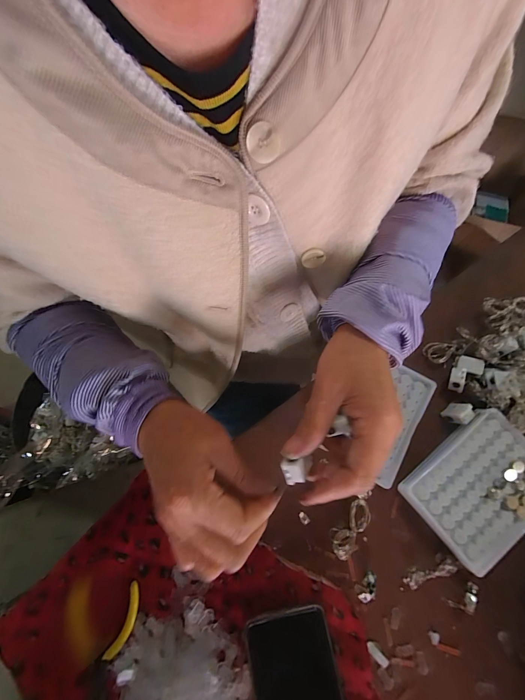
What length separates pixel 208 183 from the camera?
0.646 ft

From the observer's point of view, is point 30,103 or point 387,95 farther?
point 387,95

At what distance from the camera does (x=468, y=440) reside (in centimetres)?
28.4

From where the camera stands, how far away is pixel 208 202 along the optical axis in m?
0.201

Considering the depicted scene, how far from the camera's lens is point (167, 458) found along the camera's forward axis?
201mm

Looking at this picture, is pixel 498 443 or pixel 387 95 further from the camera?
pixel 498 443

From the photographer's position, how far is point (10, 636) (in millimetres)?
263

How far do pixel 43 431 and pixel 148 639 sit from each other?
0.699 m

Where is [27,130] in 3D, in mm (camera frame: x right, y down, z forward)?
(-126, -118, 148)

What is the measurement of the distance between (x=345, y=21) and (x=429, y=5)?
0.047 metres

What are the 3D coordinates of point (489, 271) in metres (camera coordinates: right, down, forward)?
(0.293, -0.102, 0.357)

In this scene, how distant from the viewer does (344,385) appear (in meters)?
0.206

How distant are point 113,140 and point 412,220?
0.258 m

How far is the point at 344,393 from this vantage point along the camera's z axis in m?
0.206

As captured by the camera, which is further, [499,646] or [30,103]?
[499,646]

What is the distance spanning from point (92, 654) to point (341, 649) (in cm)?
23.4

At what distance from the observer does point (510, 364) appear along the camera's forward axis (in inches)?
11.82

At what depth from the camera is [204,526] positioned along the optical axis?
18.8cm

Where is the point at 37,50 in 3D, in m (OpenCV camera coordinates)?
(-0.105, -0.140, 0.129)

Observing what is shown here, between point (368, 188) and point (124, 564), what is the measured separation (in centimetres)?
40.9

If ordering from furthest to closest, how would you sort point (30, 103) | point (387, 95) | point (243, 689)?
point (243, 689)
point (387, 95)
point (30, 103)

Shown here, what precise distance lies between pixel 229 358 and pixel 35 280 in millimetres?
199

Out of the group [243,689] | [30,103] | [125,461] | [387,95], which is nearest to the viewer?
[30,103]
